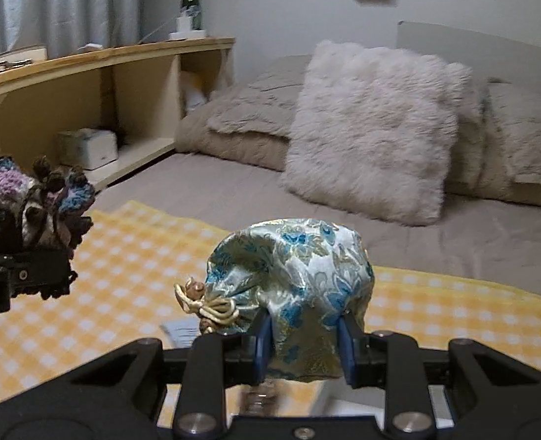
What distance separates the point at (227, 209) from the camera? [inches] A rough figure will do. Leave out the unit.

29

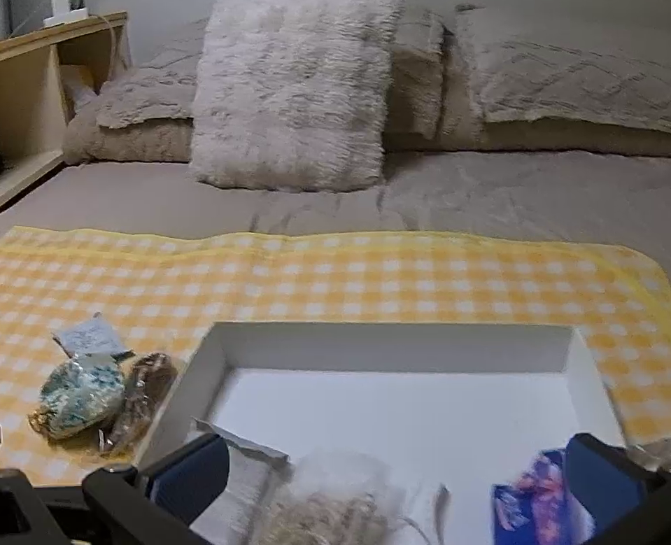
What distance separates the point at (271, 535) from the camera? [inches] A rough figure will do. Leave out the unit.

11

